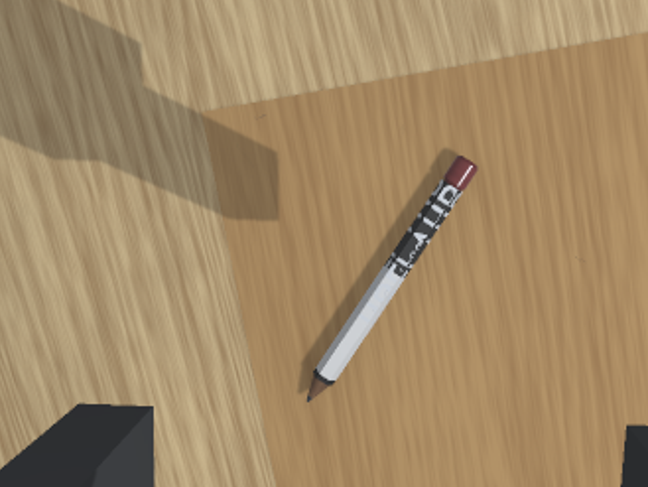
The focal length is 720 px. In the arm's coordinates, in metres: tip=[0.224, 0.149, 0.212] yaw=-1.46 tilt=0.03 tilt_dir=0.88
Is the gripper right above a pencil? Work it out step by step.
Pencil: pixel (392, 275)
Going straight down, the gripper lands at: (397, 321)
Gap right in the picture ≈ -0.002 m
Gap up in the picture ≈ 0.017 m
Picture right, in the arm's axes = (cos(yaw), sin(yaw)) = (cos(-1.46), sin(-1.46)) = (0.111, -0.994)
Picture up, in the arm's axes = (-sin(yaw), cos(yaw)) = (0.994, 0.111)
Move = gap right × picture right + gap up × picture up = -0.002 × (0.111, -0.994) + 0.017 × (0.994, 0.111) = (0.017, 0.004) m
Target = tip + move = (0.224, 0.149) + (0.017, 0.004) = (0.241, 0.153) m
Distance to move = √(0.017² + 0.004²) = 0.017 m
Lined up (within 0.02 m)? 0.017 < 0.02, so yes
